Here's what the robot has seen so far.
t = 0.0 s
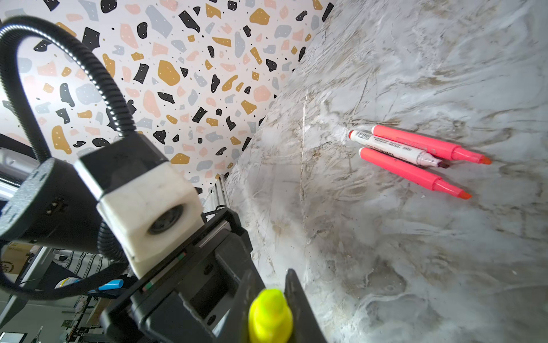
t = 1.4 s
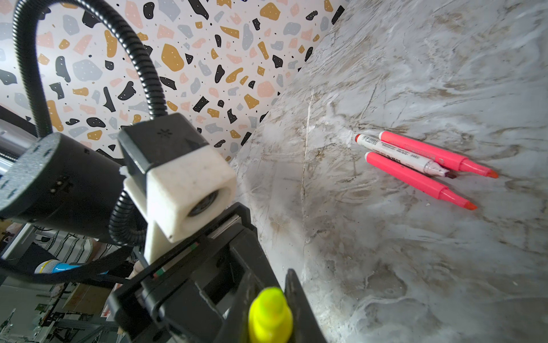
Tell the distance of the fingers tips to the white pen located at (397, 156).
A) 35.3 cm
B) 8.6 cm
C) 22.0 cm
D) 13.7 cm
C
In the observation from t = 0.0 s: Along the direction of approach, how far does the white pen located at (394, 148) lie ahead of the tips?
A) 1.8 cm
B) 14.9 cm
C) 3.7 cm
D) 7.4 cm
B
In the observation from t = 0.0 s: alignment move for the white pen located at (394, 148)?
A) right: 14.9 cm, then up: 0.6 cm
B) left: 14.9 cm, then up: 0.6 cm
A
